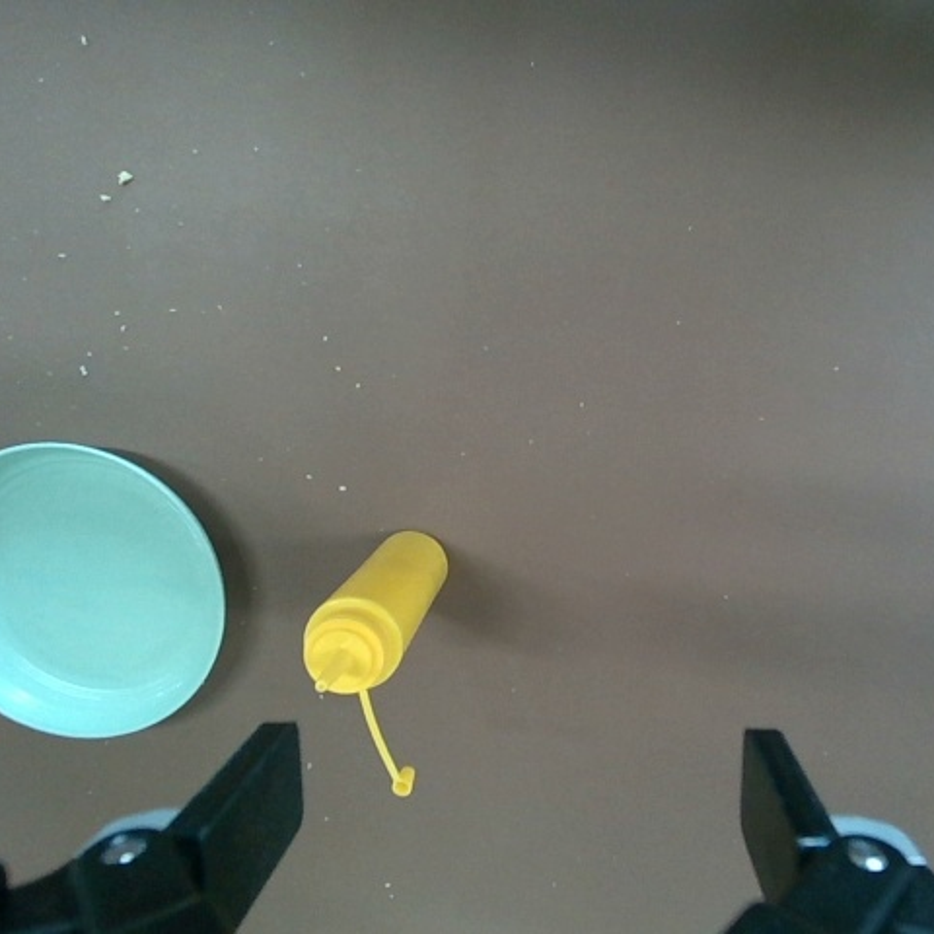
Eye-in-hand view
* **fingertip plane to the yellow squeeze bottle:** 18.7 centimeters
* **the yellow squeeze bottle sideways correction:** left: 9.0 centimeters
